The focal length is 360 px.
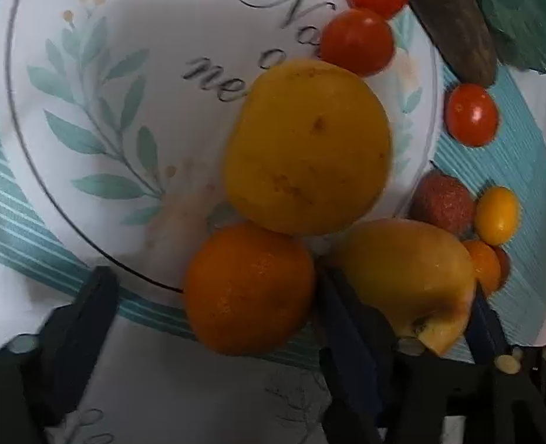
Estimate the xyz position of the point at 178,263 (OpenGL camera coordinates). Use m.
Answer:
(-0.034, -0.015, -0.128)

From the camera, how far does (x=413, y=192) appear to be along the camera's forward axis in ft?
0.58

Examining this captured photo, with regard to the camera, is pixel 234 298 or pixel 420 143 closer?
pixel 234 298

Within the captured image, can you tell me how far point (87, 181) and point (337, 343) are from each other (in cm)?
9.3

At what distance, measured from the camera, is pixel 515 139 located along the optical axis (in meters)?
0.23

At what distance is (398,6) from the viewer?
0.411 ft

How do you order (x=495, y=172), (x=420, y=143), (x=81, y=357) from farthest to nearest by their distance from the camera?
(x=495, y=172) > (x=420, y=143) > (x=81, y=357)

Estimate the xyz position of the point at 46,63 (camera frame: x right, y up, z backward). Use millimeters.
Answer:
(-71, 50, -90)

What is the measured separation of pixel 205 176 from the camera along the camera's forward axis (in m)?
0.12

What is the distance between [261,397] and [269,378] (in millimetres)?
13

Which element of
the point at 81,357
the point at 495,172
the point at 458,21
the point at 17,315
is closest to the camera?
the point at 81,357

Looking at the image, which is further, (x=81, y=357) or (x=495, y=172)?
(x=495, y=172)

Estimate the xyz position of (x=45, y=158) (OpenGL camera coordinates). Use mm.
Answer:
(-73, 19, -98)

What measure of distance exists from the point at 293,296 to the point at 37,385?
7.6 centimetres

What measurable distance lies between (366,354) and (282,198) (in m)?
0.05

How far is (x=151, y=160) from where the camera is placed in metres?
0.12

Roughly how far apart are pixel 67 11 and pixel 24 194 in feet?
0.21

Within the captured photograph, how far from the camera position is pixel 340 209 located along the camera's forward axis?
10.0cm

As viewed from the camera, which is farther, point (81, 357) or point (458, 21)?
point (458, 21)

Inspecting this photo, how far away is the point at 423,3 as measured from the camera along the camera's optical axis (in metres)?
0.14

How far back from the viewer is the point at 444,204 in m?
0.16

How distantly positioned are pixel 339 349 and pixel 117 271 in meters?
0.08

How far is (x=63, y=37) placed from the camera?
90 mm
